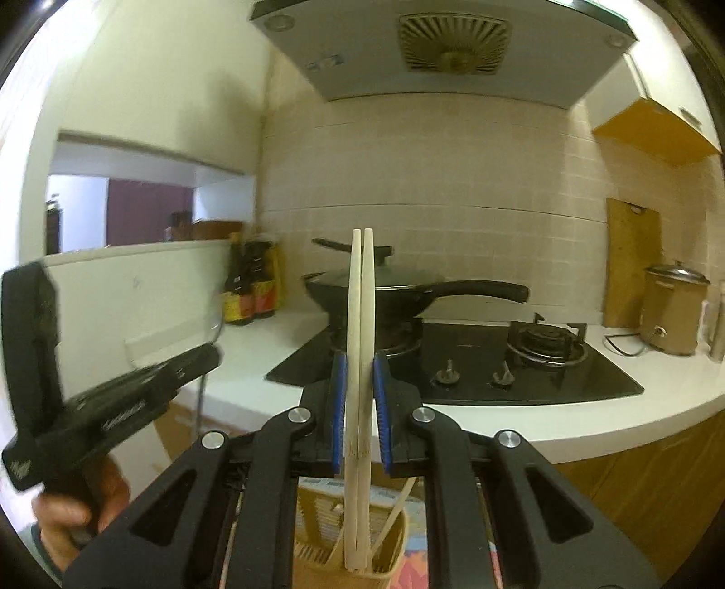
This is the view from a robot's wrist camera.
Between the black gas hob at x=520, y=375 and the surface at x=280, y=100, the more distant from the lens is the surface at x=280, y=100.
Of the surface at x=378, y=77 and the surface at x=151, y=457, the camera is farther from the surface at x=378, y=77.
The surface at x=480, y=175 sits 761 mm from the camera.
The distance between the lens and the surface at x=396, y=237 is 865 mm.
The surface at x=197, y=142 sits 613 mm from the camera.
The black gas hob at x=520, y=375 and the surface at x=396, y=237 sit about 567 mm from each other.
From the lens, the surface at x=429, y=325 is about 775 mm away.
